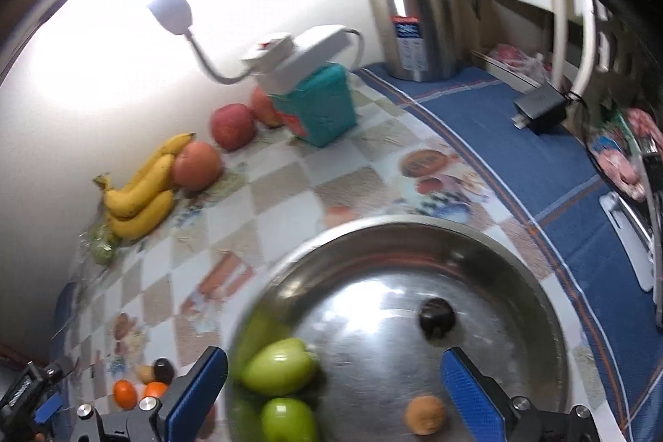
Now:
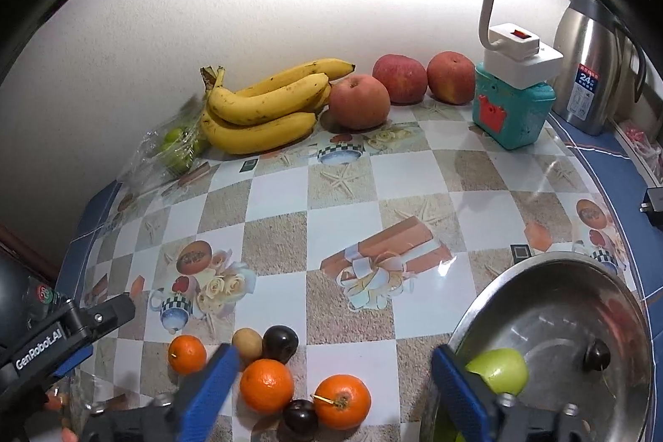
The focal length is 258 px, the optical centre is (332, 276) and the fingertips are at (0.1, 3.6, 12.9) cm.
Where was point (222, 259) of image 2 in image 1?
[134, 322]
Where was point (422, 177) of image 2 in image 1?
[238, 213]
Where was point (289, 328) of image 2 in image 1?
[165, 359]
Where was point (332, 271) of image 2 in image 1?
[185, 311]
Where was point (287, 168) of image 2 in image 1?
[160, 241]
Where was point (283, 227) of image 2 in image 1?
[159, 289]
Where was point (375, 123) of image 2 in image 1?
[210, 179]
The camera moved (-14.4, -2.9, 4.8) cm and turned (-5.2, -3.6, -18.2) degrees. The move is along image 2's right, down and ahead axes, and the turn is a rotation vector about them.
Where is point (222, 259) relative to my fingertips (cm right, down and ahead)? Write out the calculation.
In image 1: (134, 322)
Lens distortion: too large to triangulate
Depth ≈ 24.0 cm
Right of the camera ≈ -10.9 cm
Down from the camera ≈ -1.7 cm
From the fingertips = (right, down, depth) − fingertips = (-10.9, -1.7, 24.0) − (0.1, 3.6, 12.9) = (-11.0, -5.3, 11.1) cm
Between the fingers? no
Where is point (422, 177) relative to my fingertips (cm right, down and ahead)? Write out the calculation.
In image 1: (238, 213)
Lens distortion: too large to triangulate
Depth ≈ 22.3 cm
Right of the camera ≈ 8.6 cm
Down from the camera ≈ -9.5 cm
From the fingertips = (right, down, depth) − fingertips = (8.6, -9.5, 22.3) − (0.1, 3.6, 12.9) = (8.5, -13.1, 9.4) cm
Between the fingers? no
